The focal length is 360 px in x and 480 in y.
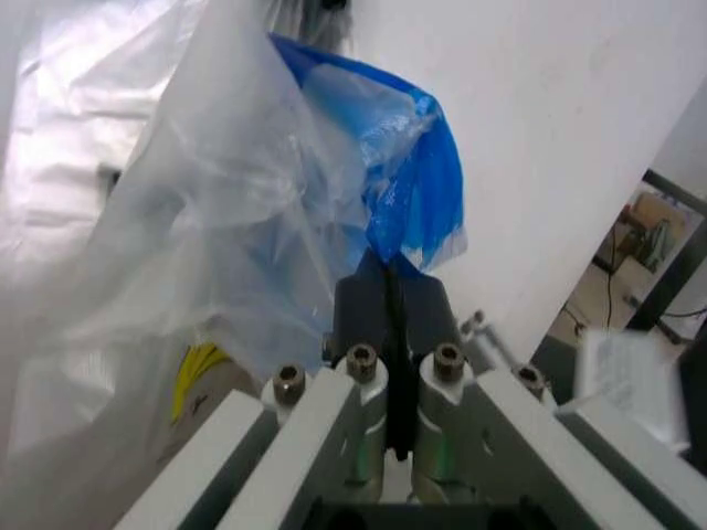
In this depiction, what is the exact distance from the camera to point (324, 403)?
0.074 metres

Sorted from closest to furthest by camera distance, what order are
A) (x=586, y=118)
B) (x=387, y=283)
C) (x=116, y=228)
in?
(x=387, y=283) < (x=116, y=228) < (x=586, y=118)

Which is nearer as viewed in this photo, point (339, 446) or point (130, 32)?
point (339, 446)

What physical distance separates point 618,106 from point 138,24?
48.1 cm

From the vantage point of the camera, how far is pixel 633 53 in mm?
388

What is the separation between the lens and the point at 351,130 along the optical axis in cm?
13.3

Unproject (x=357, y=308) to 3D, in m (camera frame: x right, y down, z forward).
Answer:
(0.001, 0.009, 0.106)

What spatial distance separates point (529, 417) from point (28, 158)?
253 millimetres

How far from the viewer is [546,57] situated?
1.148 feet

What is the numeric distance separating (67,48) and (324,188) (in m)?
0.173

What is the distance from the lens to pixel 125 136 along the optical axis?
0.204 meters

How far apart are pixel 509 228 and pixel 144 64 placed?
15.62 inches

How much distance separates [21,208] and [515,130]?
405mm

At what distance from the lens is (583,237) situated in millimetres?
509

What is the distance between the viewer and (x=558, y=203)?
0.455 meters

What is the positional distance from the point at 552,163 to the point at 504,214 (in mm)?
70

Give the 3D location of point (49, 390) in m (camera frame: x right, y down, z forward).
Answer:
(-0.181, 0.054, 0.212)

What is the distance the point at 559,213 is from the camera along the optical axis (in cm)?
46.4

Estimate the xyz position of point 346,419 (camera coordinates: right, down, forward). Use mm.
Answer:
(-1, 24, 76)

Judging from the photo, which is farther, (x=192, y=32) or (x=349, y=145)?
(x=192, y=32)

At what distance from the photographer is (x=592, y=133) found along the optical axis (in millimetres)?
421

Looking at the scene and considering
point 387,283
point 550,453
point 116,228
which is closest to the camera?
point 550,453

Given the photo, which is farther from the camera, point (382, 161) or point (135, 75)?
point (135, 75)
